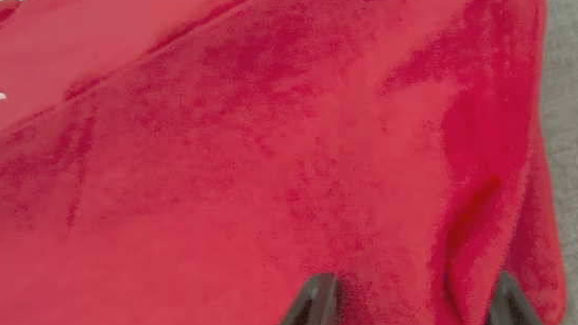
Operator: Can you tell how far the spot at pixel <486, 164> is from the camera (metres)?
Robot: 0.101
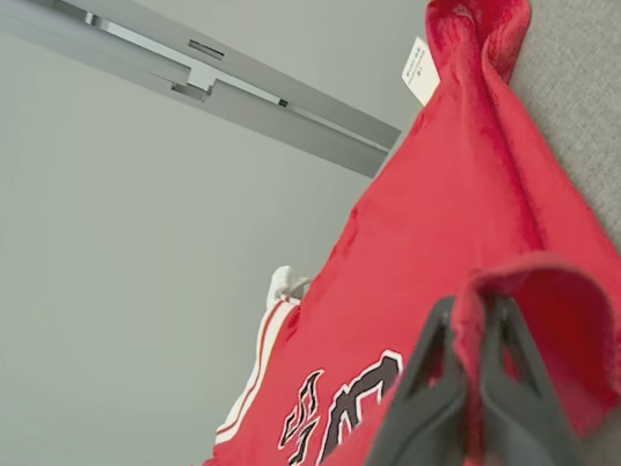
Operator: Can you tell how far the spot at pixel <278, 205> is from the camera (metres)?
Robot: 0.787
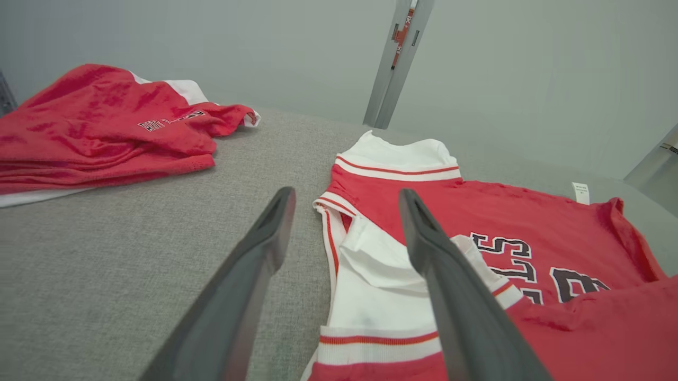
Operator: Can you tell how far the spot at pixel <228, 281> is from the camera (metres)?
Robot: 0.065
